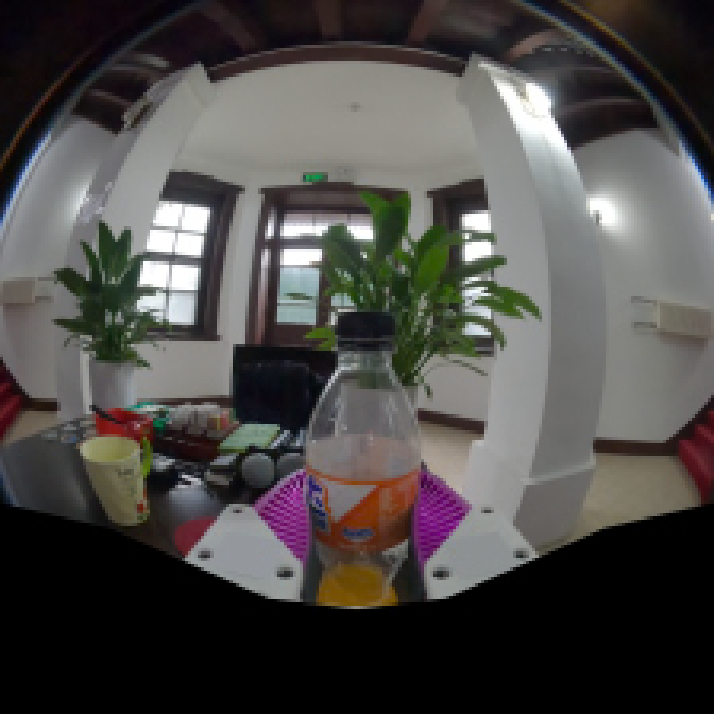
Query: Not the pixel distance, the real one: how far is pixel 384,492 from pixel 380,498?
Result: 0.003 m
